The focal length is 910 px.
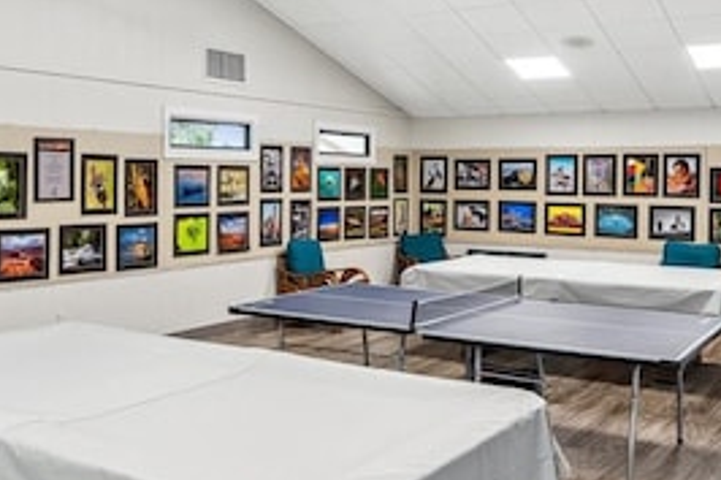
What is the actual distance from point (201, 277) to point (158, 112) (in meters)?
1.78

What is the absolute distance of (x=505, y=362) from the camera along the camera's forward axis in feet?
28.8

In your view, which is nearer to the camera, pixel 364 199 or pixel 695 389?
pixel 695 389

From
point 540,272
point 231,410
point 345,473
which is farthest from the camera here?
point 540,272

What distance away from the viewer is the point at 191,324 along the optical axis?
9196 mm

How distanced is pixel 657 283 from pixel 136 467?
6.47 meters

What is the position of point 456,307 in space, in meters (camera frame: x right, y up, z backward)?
(0.72, -0.51, -7.12)

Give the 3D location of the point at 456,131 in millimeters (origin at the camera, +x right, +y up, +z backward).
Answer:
(1316, 1522, -12703)

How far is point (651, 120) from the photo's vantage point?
1137cm

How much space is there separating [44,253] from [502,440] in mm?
5431

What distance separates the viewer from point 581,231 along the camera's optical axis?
39.1ft

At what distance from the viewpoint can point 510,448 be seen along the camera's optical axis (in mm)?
3233

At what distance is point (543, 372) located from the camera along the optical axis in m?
7.60

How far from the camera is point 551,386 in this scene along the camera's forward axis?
7739 mm

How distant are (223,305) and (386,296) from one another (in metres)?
2.62

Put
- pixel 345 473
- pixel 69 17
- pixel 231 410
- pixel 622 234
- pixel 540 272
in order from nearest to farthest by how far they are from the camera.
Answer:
pixel 345 473
pixel 231 410
pixel 69 17
pixel 540 272
pixel 622 234

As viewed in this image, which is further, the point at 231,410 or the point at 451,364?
the point at 451,364

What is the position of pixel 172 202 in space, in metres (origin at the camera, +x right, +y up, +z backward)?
(-1.87, 0.38, -8.89)

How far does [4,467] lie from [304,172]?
26.1 feet

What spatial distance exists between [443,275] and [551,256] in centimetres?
328

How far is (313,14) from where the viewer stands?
9.89m

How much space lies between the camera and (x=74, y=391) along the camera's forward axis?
11.8 feet
